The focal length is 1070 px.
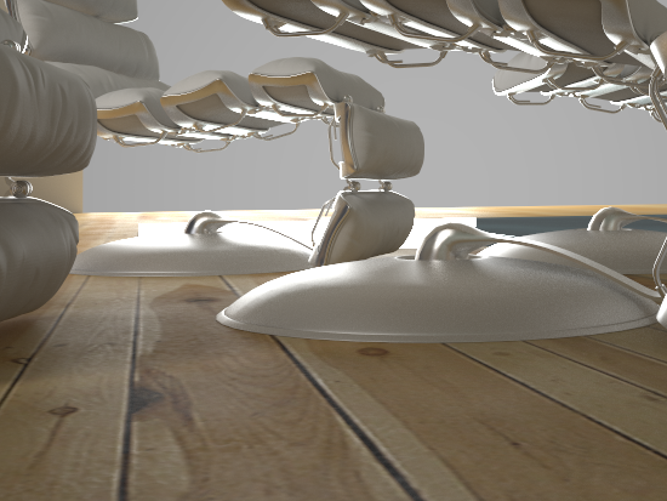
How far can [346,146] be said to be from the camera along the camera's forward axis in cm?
184

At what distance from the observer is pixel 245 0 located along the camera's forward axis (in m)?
1.17

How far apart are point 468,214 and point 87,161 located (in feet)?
15.5

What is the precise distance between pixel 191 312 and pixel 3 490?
80cm

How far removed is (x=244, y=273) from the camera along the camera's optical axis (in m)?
1.97

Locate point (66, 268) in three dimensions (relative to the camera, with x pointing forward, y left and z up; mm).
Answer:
(1273, 306, -19)

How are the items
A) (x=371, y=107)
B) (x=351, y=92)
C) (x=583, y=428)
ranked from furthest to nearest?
(x=371, y=107) > (x=351, y=92) > (x=583, y=428)

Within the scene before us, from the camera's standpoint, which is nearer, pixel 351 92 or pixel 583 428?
pixel 583 428

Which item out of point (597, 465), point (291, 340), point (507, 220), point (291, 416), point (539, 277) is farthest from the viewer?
point (507, 220)

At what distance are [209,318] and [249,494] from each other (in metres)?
0.76

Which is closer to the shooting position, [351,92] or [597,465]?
[597,465]

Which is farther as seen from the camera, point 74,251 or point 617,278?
point 74,251

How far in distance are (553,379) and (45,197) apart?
6916mm

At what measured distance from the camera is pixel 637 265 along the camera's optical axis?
184cm

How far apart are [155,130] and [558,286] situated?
1.05 meters

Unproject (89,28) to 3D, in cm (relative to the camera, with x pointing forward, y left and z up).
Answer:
(215, 49, 44)

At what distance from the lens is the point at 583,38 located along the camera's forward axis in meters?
1.13

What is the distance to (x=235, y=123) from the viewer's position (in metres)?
1.99

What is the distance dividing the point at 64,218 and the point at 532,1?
2.07 feet

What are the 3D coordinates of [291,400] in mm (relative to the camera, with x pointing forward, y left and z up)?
(798, 29, -108)

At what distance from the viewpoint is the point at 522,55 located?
7.03 ft

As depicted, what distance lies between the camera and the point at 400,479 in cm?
58

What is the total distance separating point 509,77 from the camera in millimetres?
2169
